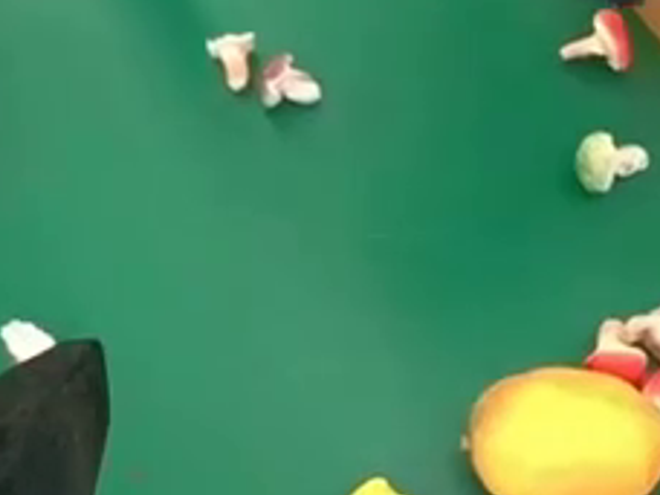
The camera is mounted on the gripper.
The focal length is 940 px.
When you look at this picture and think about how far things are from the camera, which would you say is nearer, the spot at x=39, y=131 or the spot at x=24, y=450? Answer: spot at x=24, y=450
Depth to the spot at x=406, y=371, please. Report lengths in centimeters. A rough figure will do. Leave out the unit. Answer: 42
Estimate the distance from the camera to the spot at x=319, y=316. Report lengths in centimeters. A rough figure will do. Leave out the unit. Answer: 43
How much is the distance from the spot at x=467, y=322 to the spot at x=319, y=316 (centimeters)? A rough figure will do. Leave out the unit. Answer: 7
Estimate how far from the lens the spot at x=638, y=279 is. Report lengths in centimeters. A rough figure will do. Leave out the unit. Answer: 43
